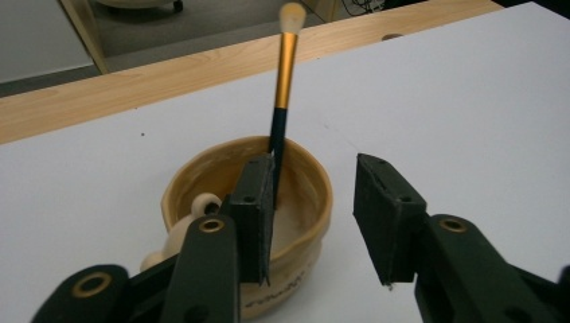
- what depth is pixel x=7, y=125 at
- ~28 cm.
- Is pixel x=514, y=199 less than 10 cm from the camera? Write 1 for yes and 0 for no.
- 0
- please estimate depth for pixel x=73, y=88
- ~32 cm.
- I want the one farther from the camera, pixel x=42, y=232 or pixel x=444, y=50.
- Pixel x=444, y=50.
